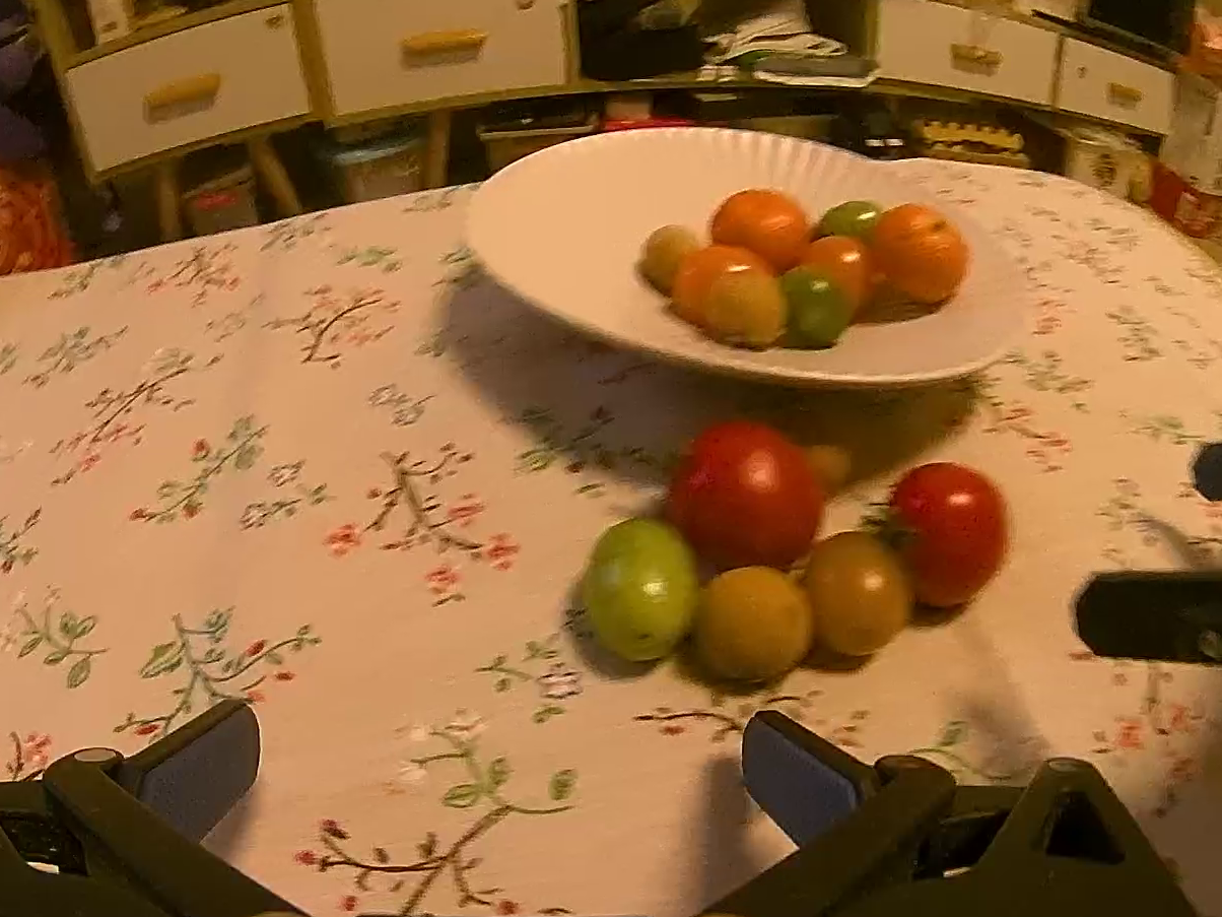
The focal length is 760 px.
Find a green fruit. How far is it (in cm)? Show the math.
Pixel: (638, 588)
Endpoints: (611, 661), (669, 526)
Span in pixels = sqrt((669 - 611)^2 + (661 - 526)^2) = 147 px
Actual span: about 3.4 cm
Depth = focal length * actual span / span in pixels = 760 * 3.4 / 147 = 17.6 cm
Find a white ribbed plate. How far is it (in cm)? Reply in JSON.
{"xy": [565, 241], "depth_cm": 27.1}
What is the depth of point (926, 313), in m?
0.230
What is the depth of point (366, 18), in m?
0.874
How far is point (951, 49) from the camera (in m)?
0.942
